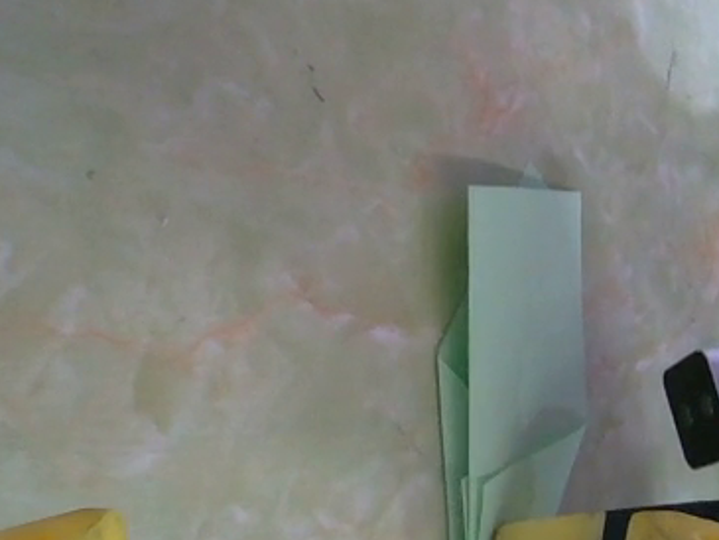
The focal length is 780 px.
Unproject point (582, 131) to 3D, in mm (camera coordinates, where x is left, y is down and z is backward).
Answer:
(-100, -62, -345)

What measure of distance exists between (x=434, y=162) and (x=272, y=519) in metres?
0.132

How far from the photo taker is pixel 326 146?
0.792 ft

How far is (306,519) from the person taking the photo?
0.759ft

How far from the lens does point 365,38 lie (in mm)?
254

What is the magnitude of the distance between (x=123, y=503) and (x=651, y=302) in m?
0.284

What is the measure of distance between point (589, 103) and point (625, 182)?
46mm

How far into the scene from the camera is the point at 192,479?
0.675 ft

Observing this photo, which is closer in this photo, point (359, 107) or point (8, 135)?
point (8, 135)

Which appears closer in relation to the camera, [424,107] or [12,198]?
[12,198]

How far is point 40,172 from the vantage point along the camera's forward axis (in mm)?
180

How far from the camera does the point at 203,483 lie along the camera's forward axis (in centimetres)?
20.8

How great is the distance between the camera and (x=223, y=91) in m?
0.216

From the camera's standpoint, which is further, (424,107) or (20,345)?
(424,107)

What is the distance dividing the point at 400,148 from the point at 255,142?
0.201 feet

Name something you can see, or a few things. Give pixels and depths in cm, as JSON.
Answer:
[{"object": "paper", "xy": [522, 300], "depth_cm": 29.2}]

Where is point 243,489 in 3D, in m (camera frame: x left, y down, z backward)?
(0.032, 0.061, -0.216)

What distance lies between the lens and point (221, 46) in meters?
0.216
